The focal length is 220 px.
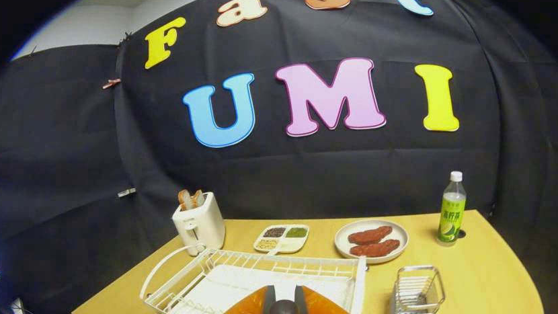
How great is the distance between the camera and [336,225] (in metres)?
0.638

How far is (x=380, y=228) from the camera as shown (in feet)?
1.777

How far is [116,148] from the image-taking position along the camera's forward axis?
0.901 meters

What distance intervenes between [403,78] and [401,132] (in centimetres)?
23.4

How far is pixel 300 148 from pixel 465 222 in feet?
2.048

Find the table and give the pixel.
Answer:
(491, 298)

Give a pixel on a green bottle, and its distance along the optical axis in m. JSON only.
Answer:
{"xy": [452, 217], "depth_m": 0.381}

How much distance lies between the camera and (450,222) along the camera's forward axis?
1.259 feet

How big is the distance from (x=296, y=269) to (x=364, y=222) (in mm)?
268

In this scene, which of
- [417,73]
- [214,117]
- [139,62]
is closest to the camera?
[417,73]

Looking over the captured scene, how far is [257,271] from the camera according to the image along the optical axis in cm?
45.7

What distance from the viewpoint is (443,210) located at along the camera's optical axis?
1.345 feet

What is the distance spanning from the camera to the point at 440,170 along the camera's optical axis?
0.650 meters

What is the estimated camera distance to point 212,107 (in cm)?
82.6

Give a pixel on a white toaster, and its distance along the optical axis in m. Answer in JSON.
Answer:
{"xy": [197, 220], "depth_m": 0.576}

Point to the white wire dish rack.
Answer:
(254, 278)

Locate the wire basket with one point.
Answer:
[415, 298]

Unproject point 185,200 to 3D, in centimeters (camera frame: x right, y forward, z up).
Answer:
(-29.9, 64.1, -14.7)

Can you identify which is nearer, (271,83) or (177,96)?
(271,83)

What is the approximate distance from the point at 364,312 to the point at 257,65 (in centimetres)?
89.3

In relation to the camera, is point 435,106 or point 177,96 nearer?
point 435,106

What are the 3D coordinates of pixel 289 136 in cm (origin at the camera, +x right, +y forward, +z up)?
(3.6, 77.2, 8.5)
